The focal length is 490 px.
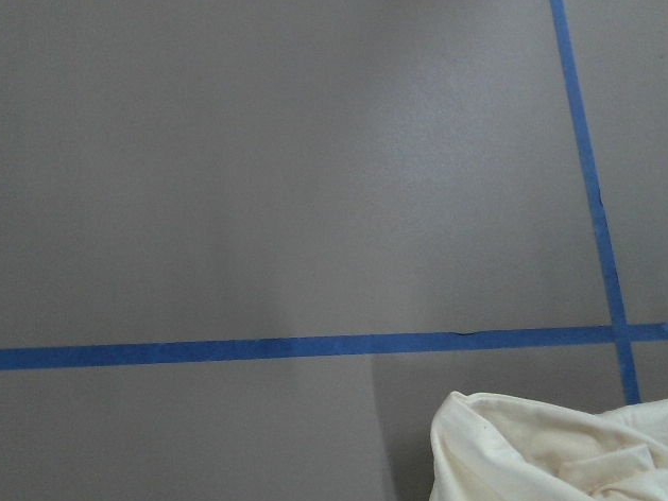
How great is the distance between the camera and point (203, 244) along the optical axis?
25.9 centimetres

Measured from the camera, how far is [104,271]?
0.248 meters

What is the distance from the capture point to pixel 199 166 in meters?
0.269

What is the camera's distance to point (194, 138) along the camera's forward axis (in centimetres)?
27.2

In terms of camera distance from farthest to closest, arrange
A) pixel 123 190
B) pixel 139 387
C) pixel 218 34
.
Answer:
pixel 218 34 > pixel 123 190 > pixel 139 387

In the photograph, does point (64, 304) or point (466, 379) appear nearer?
point (64, 304)

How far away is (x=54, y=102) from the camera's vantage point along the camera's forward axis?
265 millimetres

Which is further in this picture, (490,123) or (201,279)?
(490,123)

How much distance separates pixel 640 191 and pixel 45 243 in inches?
13.56

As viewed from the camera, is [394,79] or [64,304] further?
[394,79]

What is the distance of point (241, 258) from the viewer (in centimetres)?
26.0

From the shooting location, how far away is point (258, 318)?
0.834 ft

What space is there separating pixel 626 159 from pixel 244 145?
23.8cm

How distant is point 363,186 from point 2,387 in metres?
0.206

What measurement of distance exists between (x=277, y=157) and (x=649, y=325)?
237 millimetres

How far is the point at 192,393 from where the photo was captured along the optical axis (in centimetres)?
24.1

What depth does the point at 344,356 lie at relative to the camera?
10.09 inches

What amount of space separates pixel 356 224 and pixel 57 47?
193 millimetres

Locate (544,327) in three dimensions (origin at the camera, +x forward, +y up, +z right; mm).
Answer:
(278, -43, 118)

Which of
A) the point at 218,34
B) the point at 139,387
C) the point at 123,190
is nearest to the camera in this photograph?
the point at 139,387

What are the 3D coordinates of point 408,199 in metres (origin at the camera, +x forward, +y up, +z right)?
(0.283, 0.029, 0.043)

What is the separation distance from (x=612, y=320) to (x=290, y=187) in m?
0.200

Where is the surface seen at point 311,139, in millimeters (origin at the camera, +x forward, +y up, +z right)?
(283, 63, -13)
